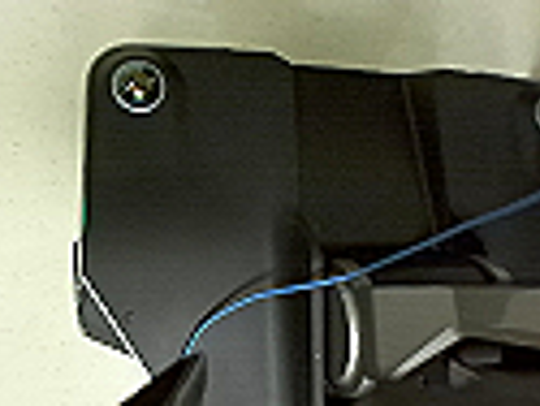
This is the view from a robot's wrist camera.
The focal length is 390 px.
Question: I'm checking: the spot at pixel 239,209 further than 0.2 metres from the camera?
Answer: Yes

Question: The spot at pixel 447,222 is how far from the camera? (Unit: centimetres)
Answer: I'd say 49.2 centimetres.

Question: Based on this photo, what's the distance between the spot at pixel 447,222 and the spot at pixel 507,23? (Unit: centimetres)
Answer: Roughly 72.1 centimetres.

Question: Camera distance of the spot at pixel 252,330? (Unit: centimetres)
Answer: It's about 39.1 centimetres away.

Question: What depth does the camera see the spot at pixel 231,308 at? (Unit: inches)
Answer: Close to 15.4 inches.

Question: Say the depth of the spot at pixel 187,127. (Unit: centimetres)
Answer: The spot at pixel 187,127 sits about 42.1 centimetres away.

